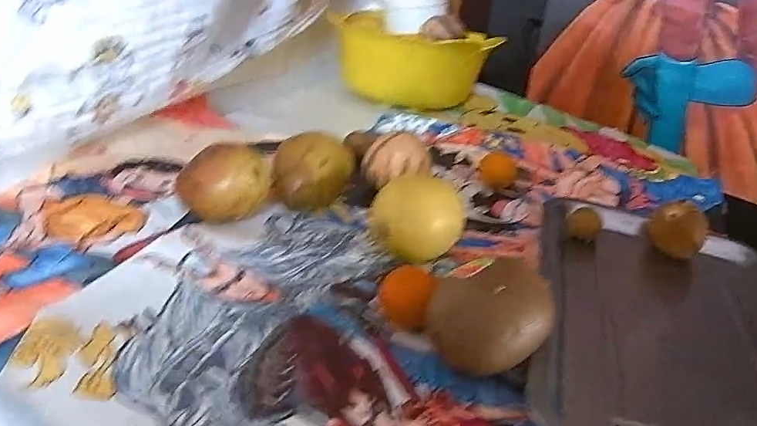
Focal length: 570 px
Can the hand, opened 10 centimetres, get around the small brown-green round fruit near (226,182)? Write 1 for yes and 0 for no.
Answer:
1
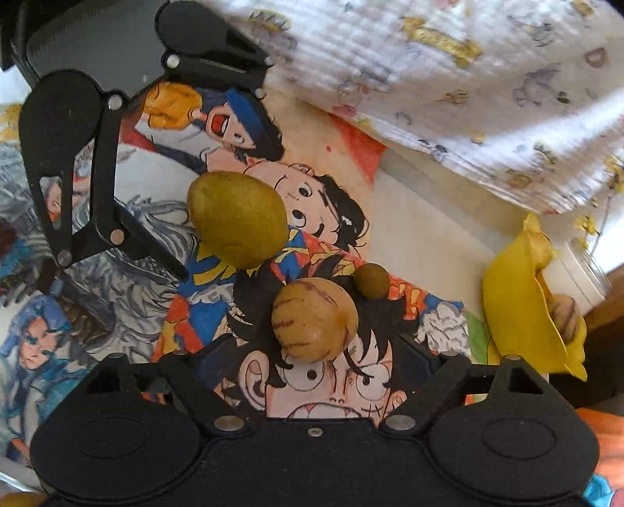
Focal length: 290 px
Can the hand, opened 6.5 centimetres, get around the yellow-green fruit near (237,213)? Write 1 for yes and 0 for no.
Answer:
1
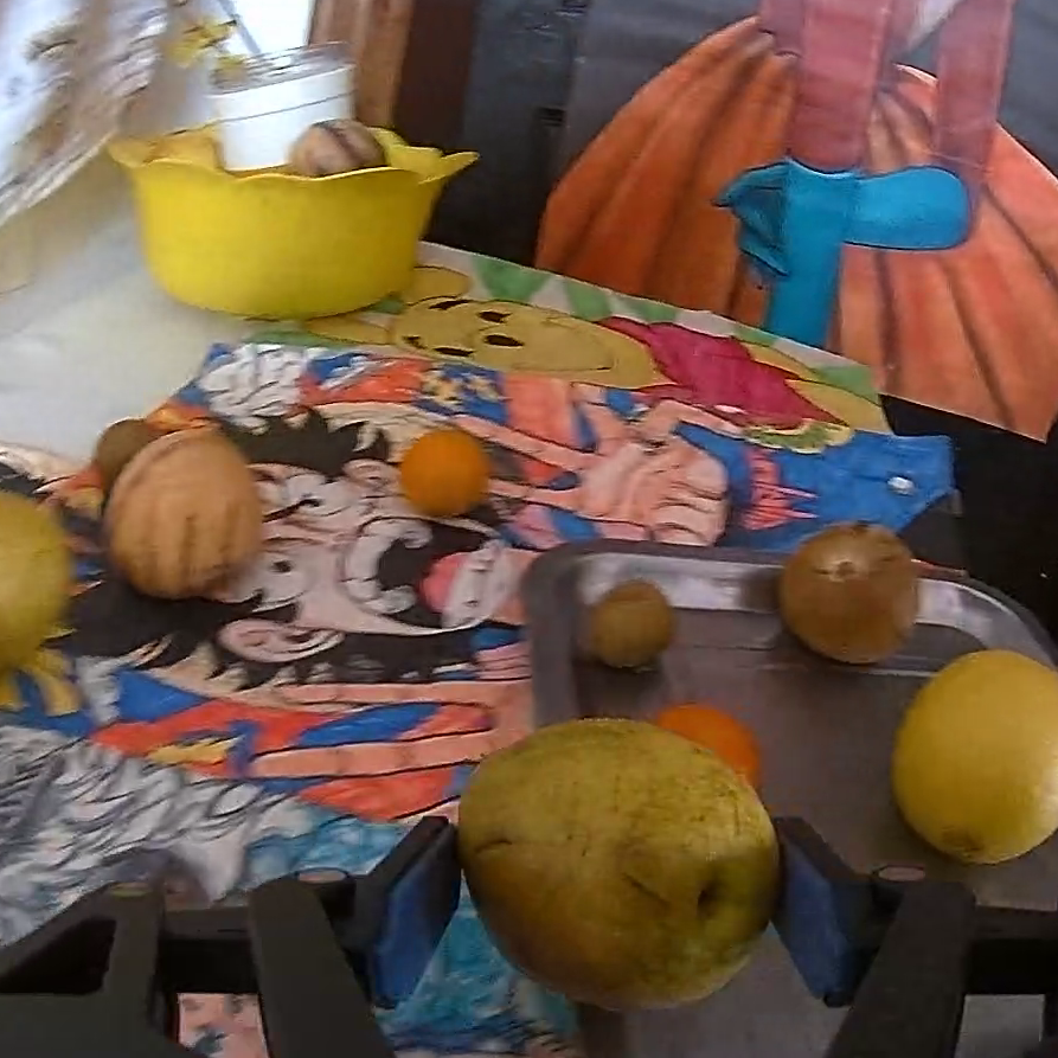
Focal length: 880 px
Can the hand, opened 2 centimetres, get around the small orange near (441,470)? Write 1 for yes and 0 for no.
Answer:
0
